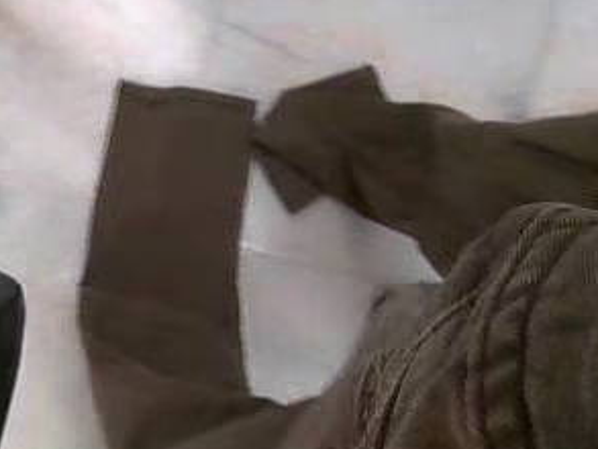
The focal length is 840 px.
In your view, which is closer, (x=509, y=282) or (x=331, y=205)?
(x=509, y=282)

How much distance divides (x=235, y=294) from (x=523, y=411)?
0.61 meters

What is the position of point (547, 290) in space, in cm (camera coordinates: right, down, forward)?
(3.4, 0.9, 11.7)

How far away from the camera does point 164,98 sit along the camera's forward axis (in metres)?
0.71

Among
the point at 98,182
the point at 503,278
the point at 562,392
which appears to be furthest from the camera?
the point at 98,182

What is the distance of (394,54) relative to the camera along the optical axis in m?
0.80

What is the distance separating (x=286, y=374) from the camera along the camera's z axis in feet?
2.33

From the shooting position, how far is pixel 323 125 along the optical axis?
2.427 feet

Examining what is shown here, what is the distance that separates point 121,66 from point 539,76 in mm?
419

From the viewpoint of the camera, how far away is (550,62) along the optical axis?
0.86m

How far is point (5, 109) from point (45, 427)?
0.875 ft

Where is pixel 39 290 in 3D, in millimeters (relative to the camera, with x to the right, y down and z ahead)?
(-215, 56, 671)

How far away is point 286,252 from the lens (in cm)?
73.7

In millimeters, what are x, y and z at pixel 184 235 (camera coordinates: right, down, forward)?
(-99, 10, 707)

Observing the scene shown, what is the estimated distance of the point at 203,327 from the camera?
68.7 cm

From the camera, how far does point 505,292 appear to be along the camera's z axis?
125mm

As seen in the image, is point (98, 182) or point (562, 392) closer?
point (562, 392)

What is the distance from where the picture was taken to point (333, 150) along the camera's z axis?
735 mm

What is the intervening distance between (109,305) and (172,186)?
4.58 inches

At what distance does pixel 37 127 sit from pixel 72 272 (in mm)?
125

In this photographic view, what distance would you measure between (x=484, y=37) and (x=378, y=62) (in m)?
0.12

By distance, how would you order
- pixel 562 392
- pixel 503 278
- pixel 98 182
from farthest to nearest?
pixel 98 182
pixel 503 278
pixel 562 392
